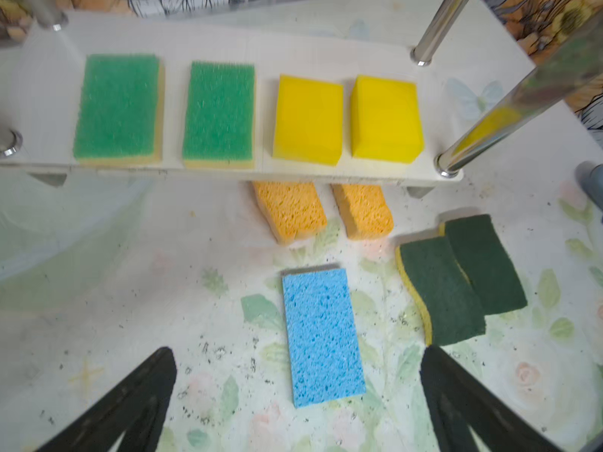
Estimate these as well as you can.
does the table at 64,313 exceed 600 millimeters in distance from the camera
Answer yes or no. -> No
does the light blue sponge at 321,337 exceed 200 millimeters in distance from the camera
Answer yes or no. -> Yes
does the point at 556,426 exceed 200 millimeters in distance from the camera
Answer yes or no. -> Yes
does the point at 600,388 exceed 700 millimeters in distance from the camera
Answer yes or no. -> No
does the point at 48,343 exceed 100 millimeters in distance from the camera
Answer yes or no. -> Yes
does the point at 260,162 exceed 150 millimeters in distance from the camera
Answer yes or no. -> Yes
